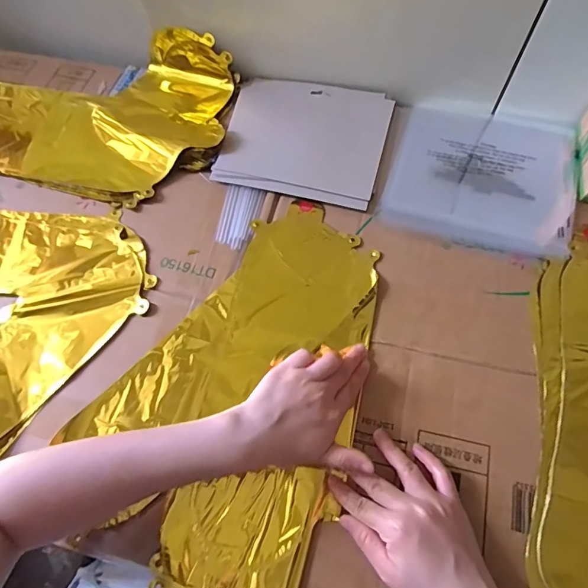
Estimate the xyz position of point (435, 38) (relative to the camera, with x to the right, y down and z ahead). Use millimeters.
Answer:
(196, -355, 611)

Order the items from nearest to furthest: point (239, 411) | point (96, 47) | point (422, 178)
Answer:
1. point (239, 411)
2. point (422, 178)
3. point (96, 47)

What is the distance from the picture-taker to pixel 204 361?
45.1cm

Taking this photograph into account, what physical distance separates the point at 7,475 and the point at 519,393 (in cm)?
43.9

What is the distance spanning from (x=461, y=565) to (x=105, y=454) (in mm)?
286

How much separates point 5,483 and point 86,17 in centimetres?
86.7

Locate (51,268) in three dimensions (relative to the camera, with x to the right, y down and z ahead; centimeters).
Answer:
(-27.3, -2.8, 49.8)

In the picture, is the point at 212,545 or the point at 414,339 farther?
the point at 414,339

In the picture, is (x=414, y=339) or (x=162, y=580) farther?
(x=414, y=339)

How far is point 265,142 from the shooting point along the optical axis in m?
0.56

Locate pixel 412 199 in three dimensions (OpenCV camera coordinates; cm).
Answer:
(13.9, -11.1, 51.8)

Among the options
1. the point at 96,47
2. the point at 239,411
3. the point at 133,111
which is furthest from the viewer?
the point at 96,47

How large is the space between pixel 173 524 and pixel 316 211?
0.35 m

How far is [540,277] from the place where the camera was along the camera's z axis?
47.2 cm

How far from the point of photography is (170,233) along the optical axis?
20.25 inches

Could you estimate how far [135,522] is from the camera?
1.294ft

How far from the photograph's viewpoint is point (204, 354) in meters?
0.46

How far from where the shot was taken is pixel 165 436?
0.35 metres

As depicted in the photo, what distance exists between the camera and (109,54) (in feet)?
3.01

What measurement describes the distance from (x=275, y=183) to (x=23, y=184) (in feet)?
1.04

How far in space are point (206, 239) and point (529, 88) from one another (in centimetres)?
51.3

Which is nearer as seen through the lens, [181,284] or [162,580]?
[162,580]

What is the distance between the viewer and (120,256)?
0.50 metres
